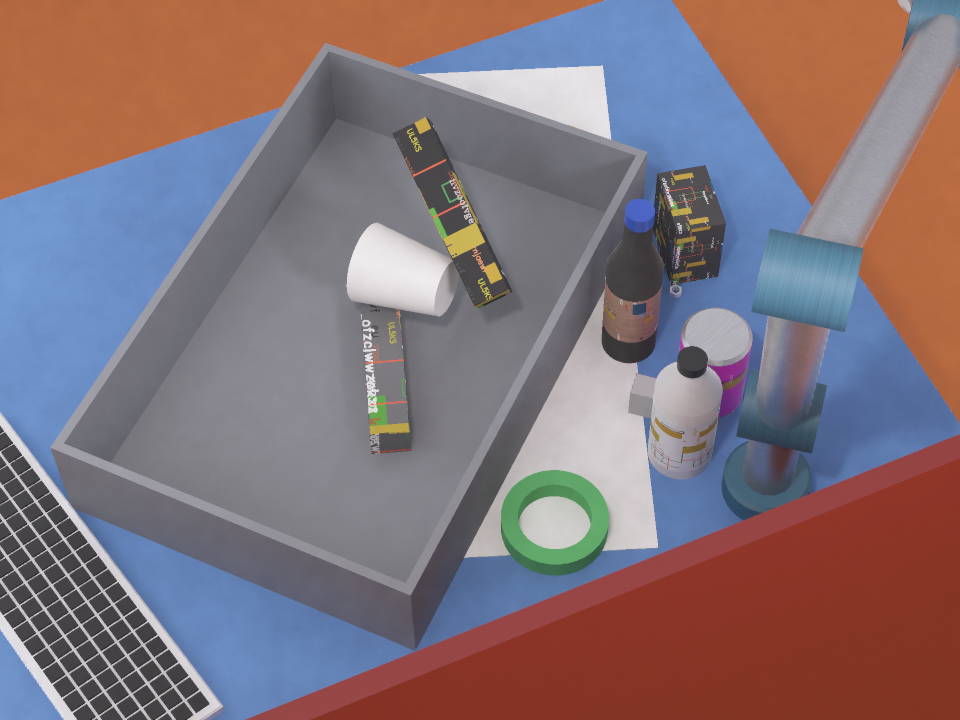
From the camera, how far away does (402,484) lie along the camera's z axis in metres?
2.077

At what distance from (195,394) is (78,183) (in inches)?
13.38

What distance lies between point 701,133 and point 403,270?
18.34 inches

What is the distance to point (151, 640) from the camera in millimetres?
1963

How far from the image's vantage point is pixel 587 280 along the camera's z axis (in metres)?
2.118

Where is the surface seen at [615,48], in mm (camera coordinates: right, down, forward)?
(167, -383, 2425)

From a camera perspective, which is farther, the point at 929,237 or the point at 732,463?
the point at 929,237

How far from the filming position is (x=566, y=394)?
214.0 centimetres

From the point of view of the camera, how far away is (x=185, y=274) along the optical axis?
2108 millimetres

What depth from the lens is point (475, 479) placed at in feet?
6.414

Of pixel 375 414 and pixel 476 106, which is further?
pixel 476 106

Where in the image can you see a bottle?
(684, 416)

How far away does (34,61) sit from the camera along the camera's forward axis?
10.757 feet

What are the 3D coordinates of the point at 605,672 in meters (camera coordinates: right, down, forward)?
(0.105, 0.262, 1.654)

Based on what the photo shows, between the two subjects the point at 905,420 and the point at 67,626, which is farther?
the point at 905,420

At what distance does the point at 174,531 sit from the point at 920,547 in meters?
0.747

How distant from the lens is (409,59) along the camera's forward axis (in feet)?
10.733

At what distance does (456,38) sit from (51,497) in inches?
57.94
